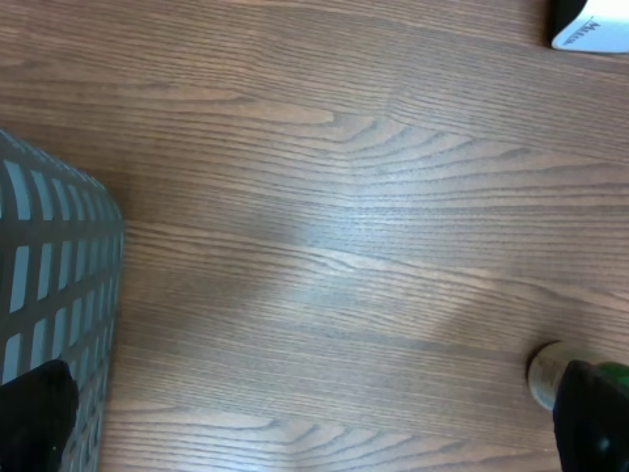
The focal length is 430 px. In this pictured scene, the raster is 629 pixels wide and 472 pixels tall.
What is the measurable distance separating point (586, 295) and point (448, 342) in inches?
5.55

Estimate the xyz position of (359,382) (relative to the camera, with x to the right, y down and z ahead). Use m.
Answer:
(0.041, 0.136, 0.398)

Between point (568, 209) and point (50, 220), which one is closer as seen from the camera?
point (50, 220)

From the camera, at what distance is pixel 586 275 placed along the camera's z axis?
416 mm

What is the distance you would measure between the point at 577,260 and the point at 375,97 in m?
0.245

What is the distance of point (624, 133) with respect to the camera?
1.353 feet

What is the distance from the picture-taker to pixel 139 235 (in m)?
0.369

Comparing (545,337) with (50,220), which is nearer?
(50,220)

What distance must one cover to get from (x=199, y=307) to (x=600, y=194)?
15.30 inches

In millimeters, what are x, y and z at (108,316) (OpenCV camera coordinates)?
(-161, 63, 323)

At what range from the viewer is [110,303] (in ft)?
1.079

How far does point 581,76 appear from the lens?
405 mm

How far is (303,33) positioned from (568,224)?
0.302 meters

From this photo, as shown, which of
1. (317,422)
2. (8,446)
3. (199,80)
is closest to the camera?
(8,446)

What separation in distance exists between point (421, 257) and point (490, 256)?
66mm

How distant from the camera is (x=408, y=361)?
402 mm

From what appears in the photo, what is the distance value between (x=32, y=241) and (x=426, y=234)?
316 millimetres

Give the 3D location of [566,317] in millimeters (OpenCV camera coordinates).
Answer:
(240, 78, 416)

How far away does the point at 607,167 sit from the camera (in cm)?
41.2

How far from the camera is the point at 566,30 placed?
1.216 ft

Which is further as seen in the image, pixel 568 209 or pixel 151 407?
pixel 568 209

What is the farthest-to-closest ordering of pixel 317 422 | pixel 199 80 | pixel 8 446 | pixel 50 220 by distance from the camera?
pixel 317 422, pixel 199 80, pixel 50 220, pixel 8 446

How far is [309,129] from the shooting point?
38.1 centimetres
